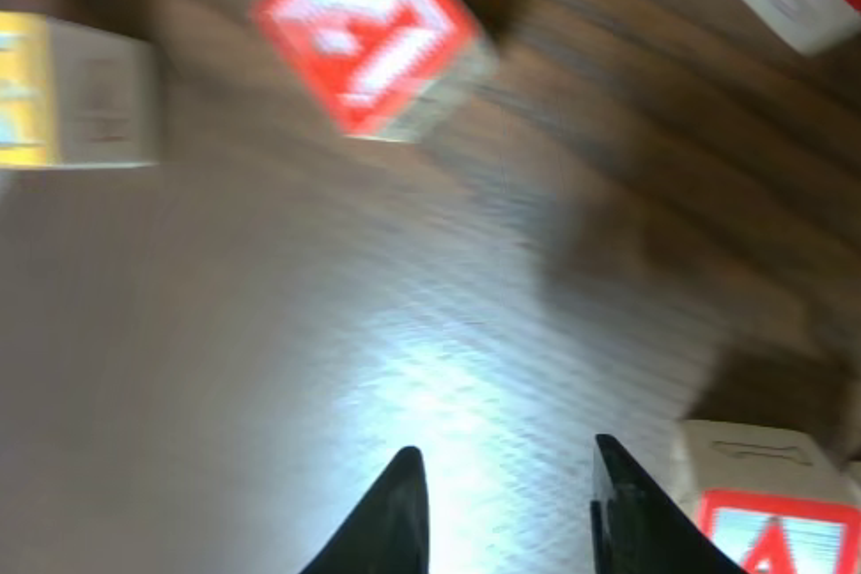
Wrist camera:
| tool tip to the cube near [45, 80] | 12.0 cm |
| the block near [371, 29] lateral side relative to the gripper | Left |
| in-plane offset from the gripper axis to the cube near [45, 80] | Left 9.1 cm, up 6.0 cm |
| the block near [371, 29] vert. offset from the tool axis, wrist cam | Up 7.0 cm |
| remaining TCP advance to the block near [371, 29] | 3.8 cm |
